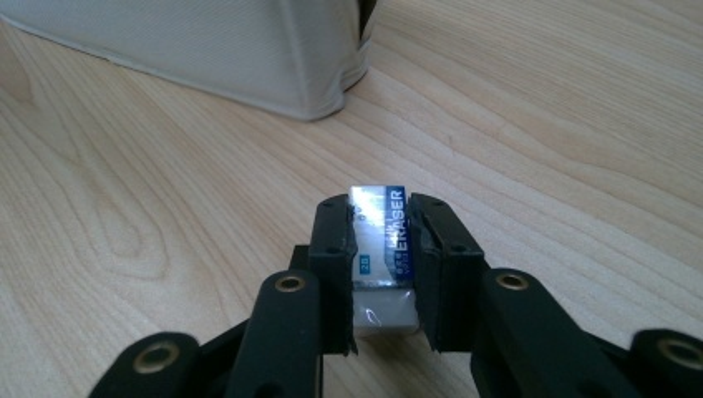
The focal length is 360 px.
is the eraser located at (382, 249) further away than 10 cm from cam Nope
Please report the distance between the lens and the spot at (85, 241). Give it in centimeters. 12.1 cm
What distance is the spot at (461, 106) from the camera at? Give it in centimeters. 14.4 cm
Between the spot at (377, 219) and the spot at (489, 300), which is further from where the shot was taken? The spot at (377, 219)
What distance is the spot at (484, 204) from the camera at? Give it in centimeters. 12.1 cm
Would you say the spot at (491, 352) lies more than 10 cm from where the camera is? Nope
